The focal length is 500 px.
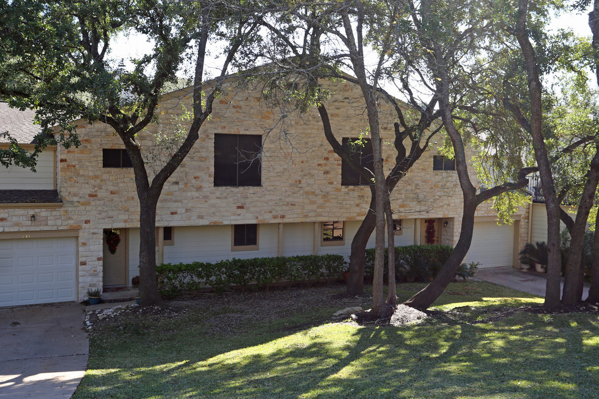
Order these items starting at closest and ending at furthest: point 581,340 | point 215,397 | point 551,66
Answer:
point 215,397
point 581,340
point 551,66

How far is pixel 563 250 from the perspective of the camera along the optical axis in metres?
19.1

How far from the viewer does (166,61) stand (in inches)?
474

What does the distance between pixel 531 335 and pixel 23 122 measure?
47.8 ft

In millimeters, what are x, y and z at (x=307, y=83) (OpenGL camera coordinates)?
(179, 2751, -11696)

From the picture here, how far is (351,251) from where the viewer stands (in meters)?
15.3

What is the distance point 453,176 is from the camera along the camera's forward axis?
19.5m

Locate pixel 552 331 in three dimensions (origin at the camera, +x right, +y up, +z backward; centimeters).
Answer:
(485, -254, -987)

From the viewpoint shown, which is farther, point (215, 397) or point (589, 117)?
point (589, 117)

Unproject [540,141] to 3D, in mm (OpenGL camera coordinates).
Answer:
(5521, 1333, -11700)

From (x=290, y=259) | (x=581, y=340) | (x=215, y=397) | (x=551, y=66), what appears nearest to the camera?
(x=215, y=397)

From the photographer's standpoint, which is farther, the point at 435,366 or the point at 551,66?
the point at 551,66

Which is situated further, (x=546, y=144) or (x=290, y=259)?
(x=290, y=259)

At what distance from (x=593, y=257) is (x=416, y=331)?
5.35m

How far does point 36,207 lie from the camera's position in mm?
13187

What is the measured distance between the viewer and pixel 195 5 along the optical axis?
12005 millimetres

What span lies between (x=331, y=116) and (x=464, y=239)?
22.8 ft

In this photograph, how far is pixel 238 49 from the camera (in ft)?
42.2

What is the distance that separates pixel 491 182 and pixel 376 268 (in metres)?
7.76

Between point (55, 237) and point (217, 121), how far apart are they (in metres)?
5.91

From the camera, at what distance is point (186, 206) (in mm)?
15198

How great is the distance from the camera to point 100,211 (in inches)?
554

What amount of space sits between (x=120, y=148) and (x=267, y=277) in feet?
20.2
